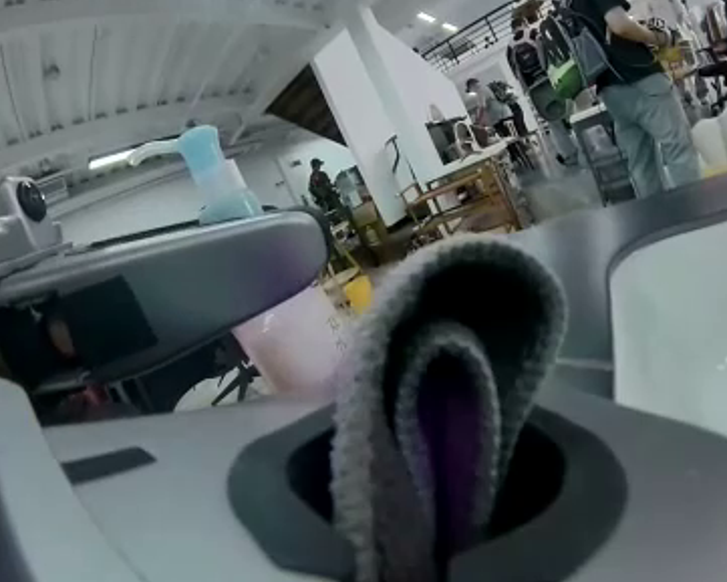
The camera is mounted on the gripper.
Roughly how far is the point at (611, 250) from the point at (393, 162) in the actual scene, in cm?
Straight line: 375.3 centimeters.
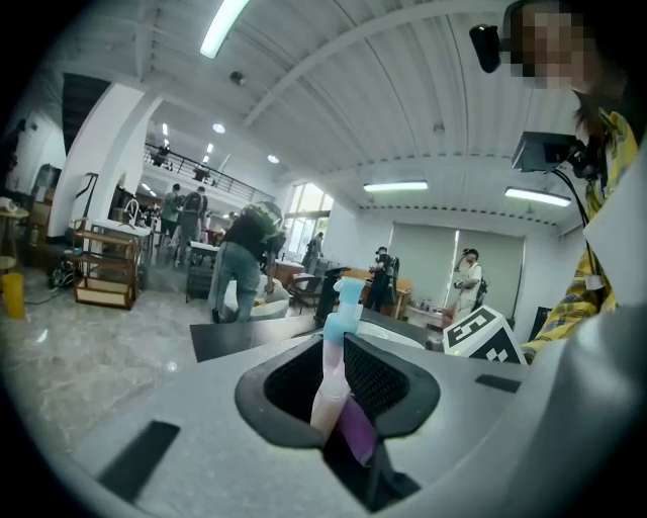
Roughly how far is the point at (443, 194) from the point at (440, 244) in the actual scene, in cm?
Straight line: 131.3 centimeters.
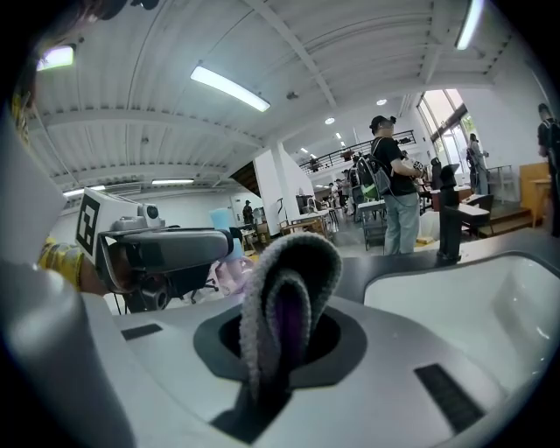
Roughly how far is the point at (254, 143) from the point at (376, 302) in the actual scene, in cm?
Straight line: 356.7 centimeters.
